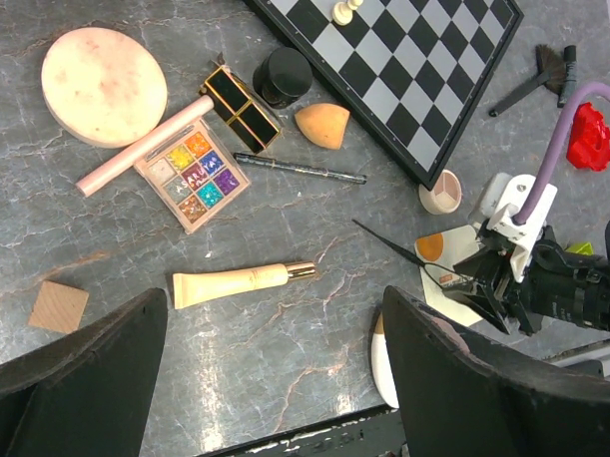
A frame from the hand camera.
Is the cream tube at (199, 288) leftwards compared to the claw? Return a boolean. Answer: True
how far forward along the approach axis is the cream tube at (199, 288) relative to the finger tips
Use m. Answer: 0.108 m.
